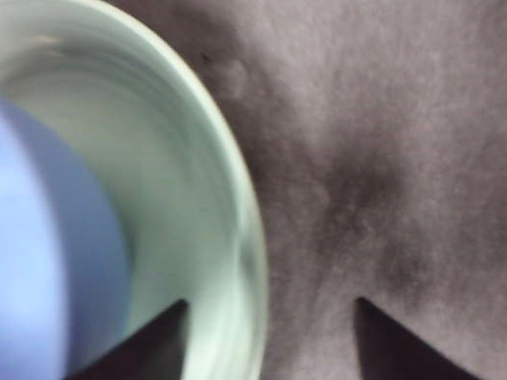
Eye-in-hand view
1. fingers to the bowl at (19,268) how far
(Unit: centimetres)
11.2cm.
